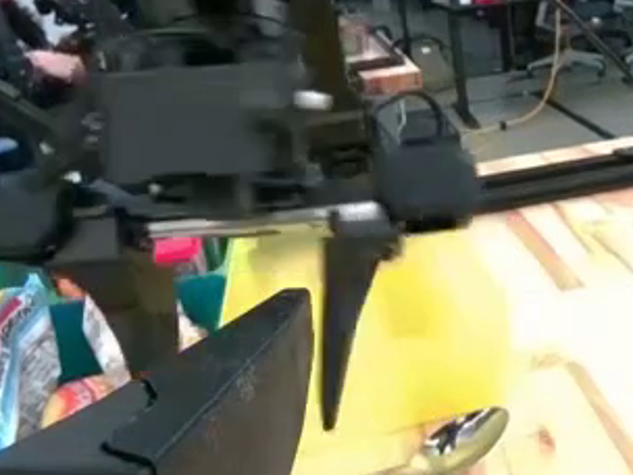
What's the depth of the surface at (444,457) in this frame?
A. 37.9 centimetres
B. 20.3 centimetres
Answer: A.
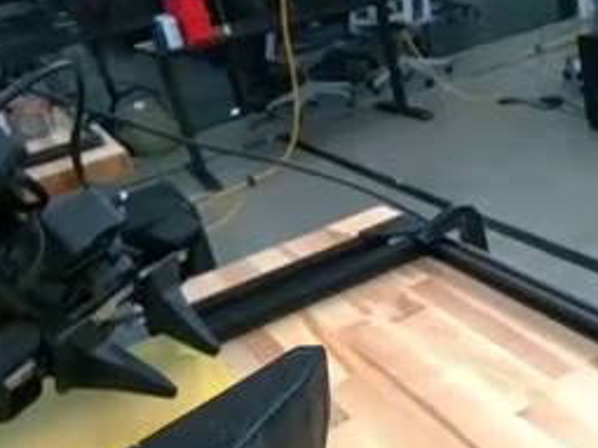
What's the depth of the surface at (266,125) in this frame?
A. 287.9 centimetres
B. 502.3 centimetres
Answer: B.
